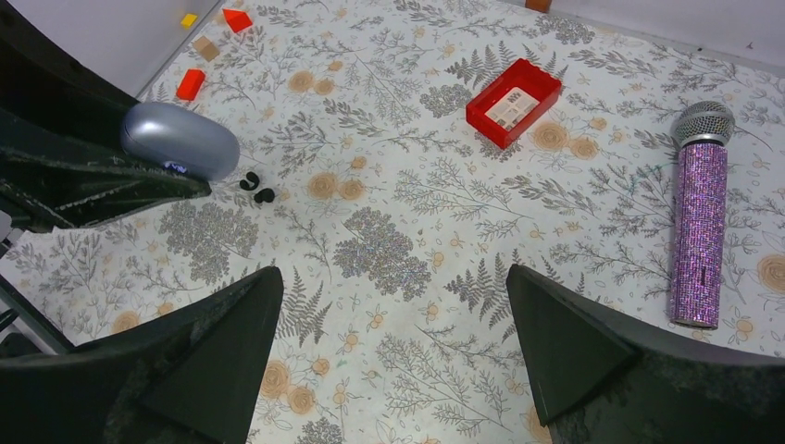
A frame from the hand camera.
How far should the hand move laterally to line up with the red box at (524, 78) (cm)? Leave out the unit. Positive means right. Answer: 16.0
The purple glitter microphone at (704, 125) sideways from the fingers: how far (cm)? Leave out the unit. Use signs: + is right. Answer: 31.6
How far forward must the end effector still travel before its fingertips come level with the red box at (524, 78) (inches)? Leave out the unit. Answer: 15.0
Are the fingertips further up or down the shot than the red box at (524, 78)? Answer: down
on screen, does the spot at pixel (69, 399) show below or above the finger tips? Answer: below
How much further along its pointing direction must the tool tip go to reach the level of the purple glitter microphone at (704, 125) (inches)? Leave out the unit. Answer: 10.2
